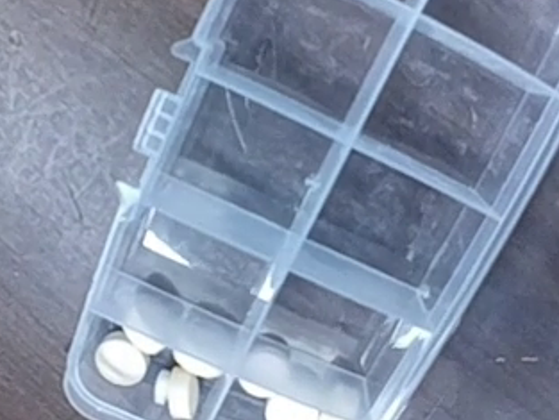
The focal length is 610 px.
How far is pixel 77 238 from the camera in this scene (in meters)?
0.130

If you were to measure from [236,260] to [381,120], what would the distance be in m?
0.040

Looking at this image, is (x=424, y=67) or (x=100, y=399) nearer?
(x=424, y=67)

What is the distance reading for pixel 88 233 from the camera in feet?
0.425

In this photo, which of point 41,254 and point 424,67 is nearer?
point 424,67

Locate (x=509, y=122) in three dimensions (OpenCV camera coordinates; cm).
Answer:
(4.5, -1.7, 11.1)

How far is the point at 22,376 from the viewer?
0.141m

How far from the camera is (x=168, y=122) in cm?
11.0

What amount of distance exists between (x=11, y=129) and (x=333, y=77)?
0.230ft

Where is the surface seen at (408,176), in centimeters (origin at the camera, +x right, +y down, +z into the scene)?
(2.5, -0.7, 11.7)

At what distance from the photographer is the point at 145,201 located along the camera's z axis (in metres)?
0.112

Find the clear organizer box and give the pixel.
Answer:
(370,100)

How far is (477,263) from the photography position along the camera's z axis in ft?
0.375

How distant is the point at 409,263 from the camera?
0.120m

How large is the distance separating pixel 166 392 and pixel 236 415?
0.055 ft

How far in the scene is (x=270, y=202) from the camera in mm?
116
